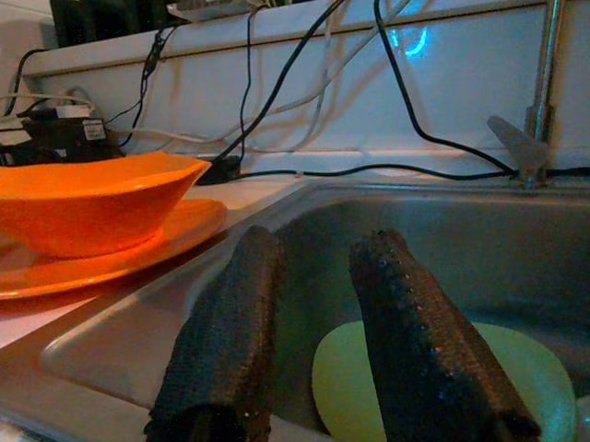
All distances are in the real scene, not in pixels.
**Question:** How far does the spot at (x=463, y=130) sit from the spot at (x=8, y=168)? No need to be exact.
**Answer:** Around 51 cm.

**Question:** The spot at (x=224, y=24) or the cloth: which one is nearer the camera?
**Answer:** Not in the image.

